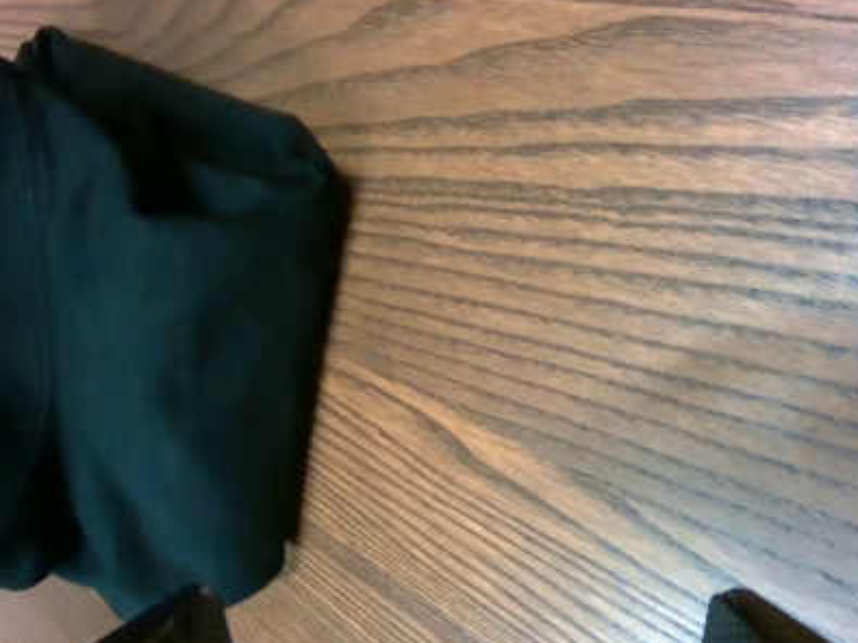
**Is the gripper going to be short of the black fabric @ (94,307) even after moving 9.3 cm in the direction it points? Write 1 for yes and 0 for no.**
1

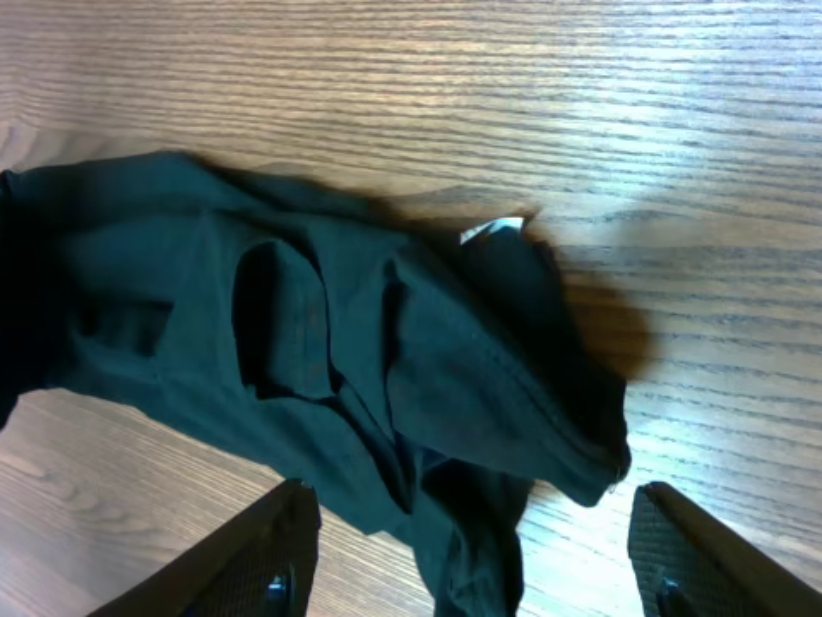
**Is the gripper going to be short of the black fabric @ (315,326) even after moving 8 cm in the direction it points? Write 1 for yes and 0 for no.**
1

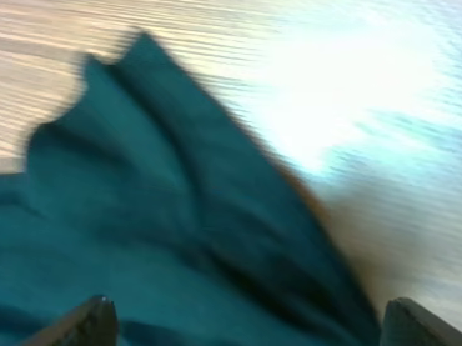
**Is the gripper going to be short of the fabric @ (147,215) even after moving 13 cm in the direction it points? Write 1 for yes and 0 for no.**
1

